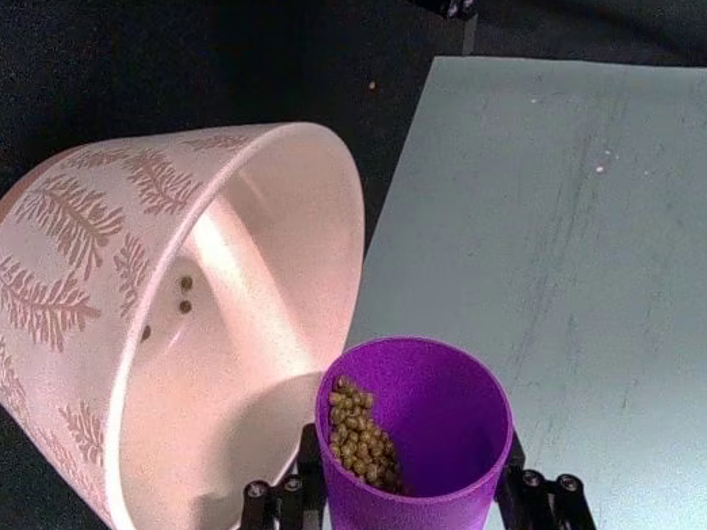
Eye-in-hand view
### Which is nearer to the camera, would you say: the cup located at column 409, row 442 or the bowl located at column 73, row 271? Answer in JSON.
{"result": "bowl"}

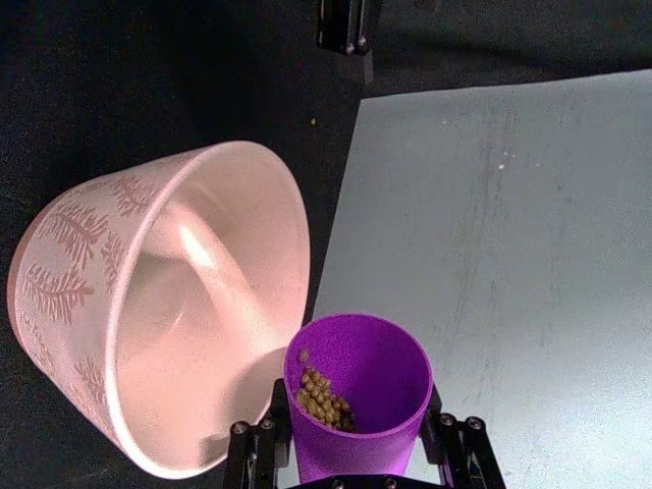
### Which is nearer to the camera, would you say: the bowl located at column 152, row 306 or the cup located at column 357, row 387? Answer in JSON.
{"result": "cup"}

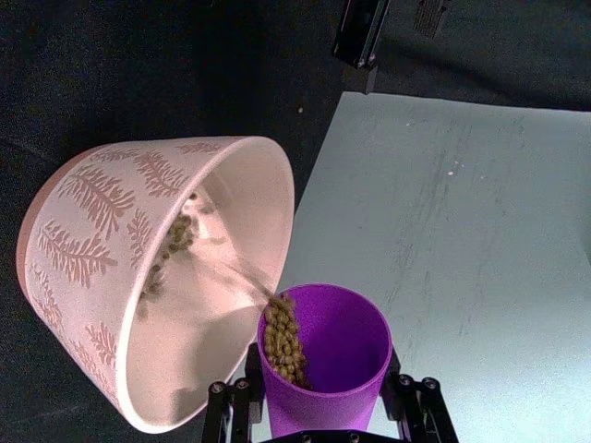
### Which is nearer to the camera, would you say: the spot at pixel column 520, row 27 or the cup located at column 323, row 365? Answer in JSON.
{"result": "cup located at column 323, row 365"}

